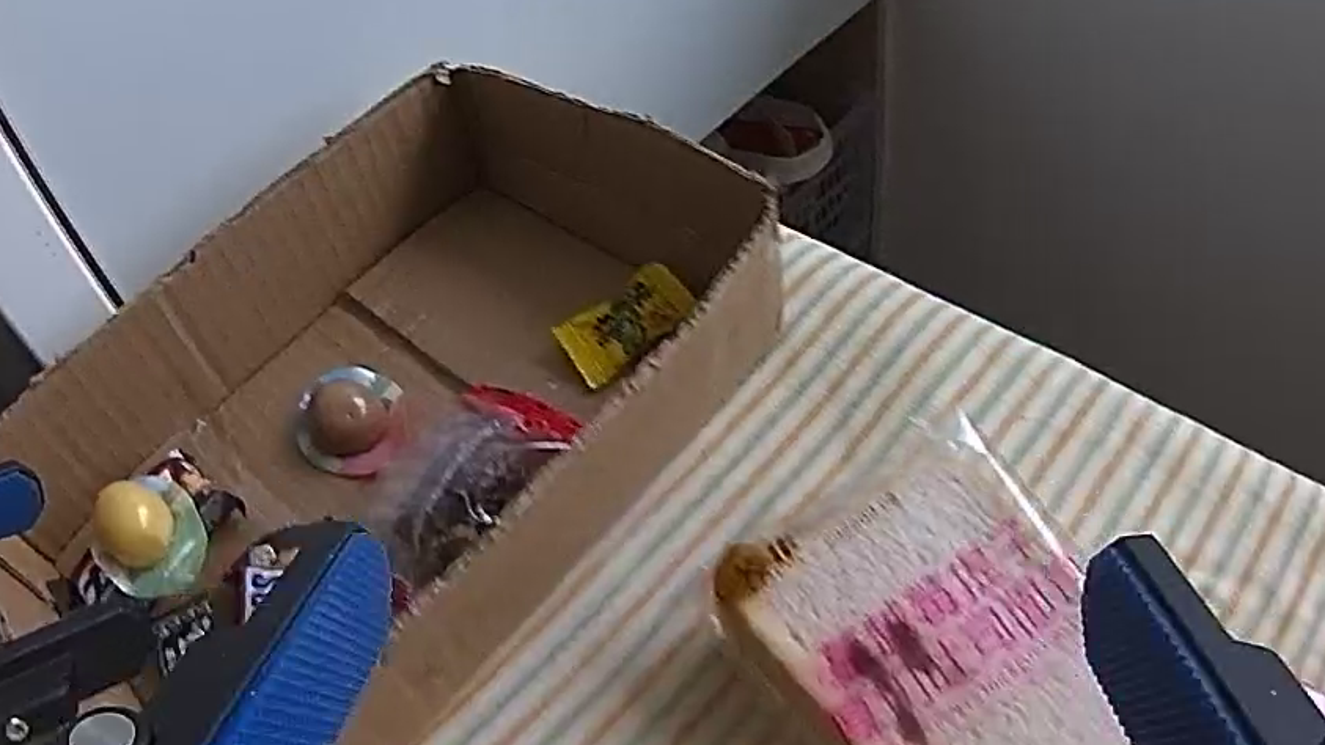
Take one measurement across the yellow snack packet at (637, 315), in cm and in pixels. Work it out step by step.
Actual span ≈ 4.6 cm
Endpoints: (573, 361), (683, 284)
Span in pixels = √((683 − 573)² + (361 − 284)²) = 134 px
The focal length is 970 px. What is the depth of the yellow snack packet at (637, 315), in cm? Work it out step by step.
Depth = focal length × actual span ÷ span in pixels = 970 × 4.6 ÷ 134 = 33.3 cm
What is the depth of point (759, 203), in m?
0.302
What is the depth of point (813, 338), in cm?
33.5
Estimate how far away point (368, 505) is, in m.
0.296
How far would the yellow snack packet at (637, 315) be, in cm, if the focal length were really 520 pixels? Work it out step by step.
Depth = focal length × actual span ÷ span in pixels = 520 × 4.6 ÷ 134 = 17.9 cm
